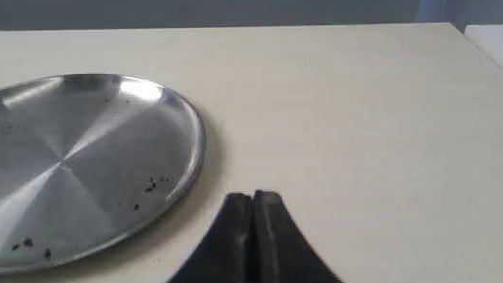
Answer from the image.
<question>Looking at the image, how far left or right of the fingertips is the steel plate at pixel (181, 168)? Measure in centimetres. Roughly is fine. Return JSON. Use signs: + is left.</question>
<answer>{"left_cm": 6}</answer>
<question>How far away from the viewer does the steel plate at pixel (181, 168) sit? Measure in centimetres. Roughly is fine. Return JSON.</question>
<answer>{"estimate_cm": 40}</answer>
